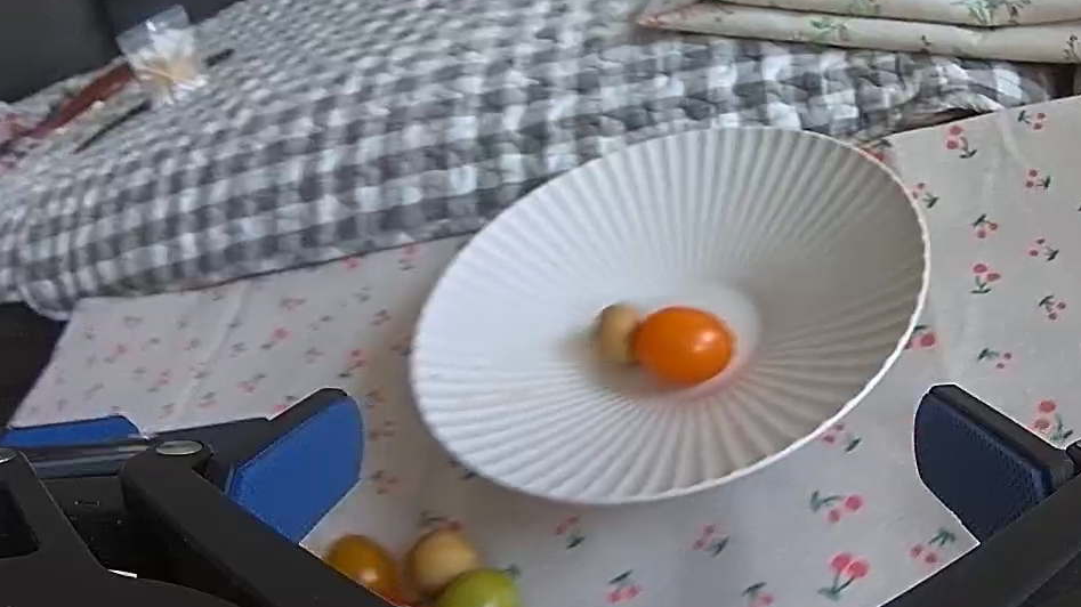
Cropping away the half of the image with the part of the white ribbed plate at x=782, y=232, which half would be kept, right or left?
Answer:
Left
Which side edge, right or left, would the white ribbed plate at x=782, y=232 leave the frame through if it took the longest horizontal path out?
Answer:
Left
